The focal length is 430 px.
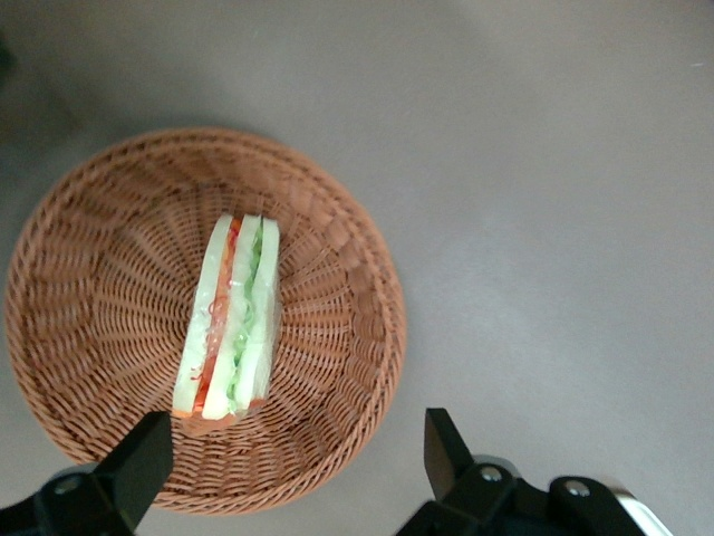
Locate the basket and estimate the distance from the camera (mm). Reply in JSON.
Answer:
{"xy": [358, 280], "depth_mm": 335}

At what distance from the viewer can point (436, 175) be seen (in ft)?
1.168

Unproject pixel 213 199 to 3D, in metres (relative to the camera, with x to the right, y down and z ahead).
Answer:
(-0.114, -0.058, 0.335)

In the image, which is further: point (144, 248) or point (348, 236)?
point (144, 248)

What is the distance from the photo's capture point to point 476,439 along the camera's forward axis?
0.391 m

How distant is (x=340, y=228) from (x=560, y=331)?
21.6cm

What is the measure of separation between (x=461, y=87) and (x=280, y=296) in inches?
8.66

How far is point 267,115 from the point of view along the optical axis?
345mm

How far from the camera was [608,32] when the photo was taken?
34.3cm

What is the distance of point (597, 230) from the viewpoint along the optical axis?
14.40 inches

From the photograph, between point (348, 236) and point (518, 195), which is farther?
point (518, 195)

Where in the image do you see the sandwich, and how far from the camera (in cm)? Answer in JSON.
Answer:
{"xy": [230, 324], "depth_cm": 26.8}

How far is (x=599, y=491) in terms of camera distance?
0.312ft

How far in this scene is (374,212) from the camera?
359 mm

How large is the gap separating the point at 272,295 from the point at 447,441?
193 mm

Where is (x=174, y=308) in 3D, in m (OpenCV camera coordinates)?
(-0.149, 0.028, 0.347)

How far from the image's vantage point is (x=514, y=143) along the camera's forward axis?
35.4cm

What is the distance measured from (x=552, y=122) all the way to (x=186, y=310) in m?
0.334
